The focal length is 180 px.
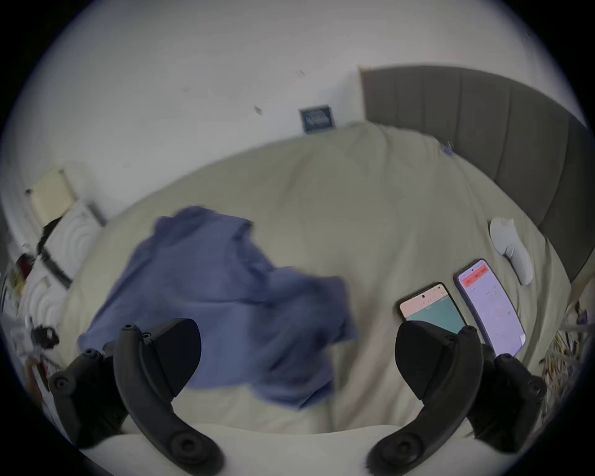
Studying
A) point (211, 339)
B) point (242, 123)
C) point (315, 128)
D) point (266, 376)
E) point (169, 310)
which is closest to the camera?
point (266, 376)

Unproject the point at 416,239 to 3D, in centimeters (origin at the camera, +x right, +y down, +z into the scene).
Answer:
(18.8, 0.2, 23.9)

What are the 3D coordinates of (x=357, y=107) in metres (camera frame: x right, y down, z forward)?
(0.359, -0.780, 0.820)

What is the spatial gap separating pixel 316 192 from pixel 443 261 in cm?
28.0

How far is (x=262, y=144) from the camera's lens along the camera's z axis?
910mm

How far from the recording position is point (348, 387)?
0.14 m

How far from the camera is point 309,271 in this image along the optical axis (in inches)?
9.88

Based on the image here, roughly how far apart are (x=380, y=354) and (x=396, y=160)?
0.45m

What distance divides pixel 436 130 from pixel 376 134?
0.779 feet

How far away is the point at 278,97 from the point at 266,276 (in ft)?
3.13

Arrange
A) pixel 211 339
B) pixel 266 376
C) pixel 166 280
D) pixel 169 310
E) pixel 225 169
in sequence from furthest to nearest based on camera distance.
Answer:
1. pixel 225 169
2. pixel 166 280
3. pixel 169 310
4. pixel 211 339
5. pixel 266 376

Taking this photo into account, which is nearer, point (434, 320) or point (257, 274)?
point (434, 320)

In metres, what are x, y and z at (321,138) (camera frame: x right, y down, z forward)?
(0.098, -0.410, 0.650)

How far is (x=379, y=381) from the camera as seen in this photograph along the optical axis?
0.14m

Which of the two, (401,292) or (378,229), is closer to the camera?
(401,292)

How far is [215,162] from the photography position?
2.679 ft

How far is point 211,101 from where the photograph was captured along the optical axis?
682 millimetres

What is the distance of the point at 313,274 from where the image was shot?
9.74 inches

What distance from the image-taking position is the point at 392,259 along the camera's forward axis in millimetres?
231

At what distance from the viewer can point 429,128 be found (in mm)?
392

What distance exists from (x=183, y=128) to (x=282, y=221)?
94.8cm

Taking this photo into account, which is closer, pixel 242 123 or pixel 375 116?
pixel 375 116

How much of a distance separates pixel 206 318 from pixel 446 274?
0.35 m
